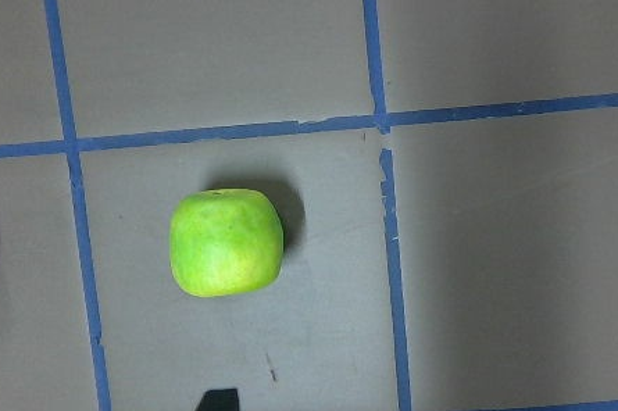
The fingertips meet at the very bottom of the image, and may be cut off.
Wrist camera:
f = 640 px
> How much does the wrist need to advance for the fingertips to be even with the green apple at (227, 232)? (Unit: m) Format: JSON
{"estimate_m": 0.263}
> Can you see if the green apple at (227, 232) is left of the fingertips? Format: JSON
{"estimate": true}
